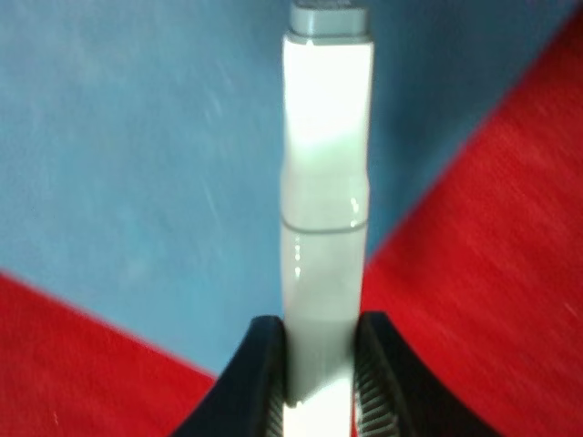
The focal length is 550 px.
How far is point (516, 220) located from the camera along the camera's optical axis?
0.694 feet

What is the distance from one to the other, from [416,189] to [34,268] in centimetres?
15.3

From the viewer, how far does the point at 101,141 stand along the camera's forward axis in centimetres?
19.6

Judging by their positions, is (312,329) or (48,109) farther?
(48,109)

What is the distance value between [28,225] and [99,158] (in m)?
0.04

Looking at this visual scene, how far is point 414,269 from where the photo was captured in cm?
22.7

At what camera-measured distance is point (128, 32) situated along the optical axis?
0.582 ft

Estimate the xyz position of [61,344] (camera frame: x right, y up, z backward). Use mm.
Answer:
(-110, -62, -268)

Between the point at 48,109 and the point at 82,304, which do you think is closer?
the point at 48,109

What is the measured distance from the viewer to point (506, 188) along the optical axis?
0.20 meters

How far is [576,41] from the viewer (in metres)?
0.18

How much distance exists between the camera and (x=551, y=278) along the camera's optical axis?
22.2 cm

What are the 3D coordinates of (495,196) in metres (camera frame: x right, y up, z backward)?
(0.076, 0.007, -0.207)

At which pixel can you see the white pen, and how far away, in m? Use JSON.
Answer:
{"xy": [325, 182], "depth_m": 0.097}

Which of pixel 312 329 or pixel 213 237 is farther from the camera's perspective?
pixel 213 237

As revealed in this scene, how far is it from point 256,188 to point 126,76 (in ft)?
0.19

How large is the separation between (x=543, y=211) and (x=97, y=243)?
0.556 feet

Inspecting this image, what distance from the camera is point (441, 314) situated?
0.774 feet
